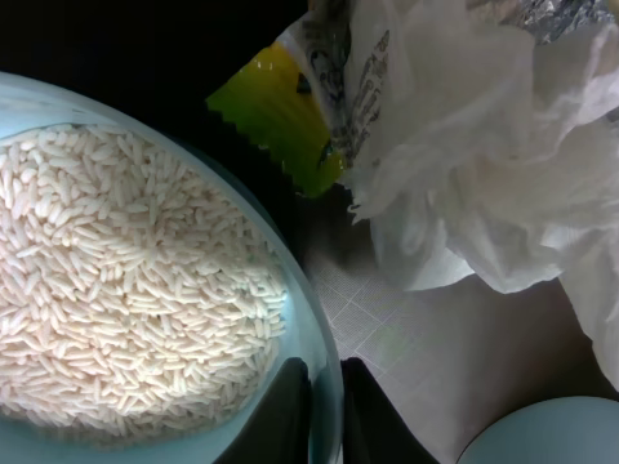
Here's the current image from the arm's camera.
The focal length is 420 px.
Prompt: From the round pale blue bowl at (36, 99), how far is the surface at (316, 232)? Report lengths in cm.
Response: about 6.7 centimeters

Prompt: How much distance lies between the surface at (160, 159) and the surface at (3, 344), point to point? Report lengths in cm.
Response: about 6.0 centimeters

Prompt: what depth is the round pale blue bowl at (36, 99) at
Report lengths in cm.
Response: about 8.0 centimeters

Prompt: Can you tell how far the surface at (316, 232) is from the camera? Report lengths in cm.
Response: about 11.1 centimeters

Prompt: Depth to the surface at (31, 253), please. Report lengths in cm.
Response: about 9.5 centimeters

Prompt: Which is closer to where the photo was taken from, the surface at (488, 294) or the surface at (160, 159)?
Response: the surface at (160, 159)

